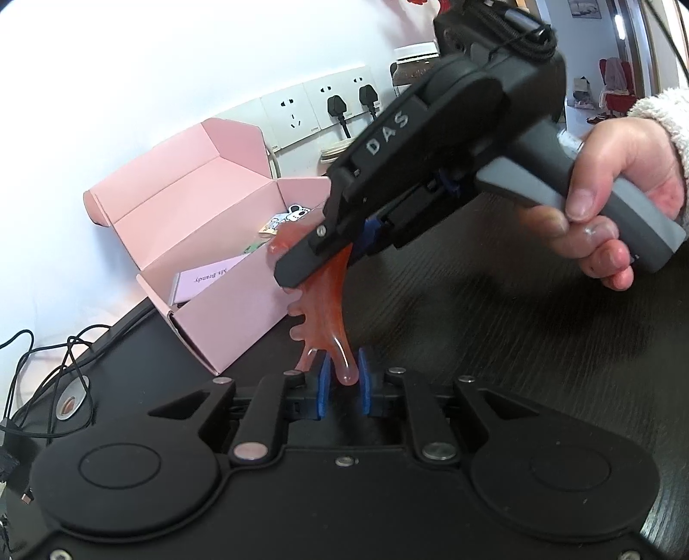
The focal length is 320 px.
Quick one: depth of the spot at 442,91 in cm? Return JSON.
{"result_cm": 10.3}
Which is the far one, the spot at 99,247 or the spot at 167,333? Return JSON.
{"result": "spot at 99,247"}
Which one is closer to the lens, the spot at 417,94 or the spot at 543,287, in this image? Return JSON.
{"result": "spot at 417,94"}
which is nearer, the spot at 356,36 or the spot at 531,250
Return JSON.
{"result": "spot at 531,250"}
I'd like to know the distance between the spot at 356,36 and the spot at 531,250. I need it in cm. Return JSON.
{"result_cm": 54.1}
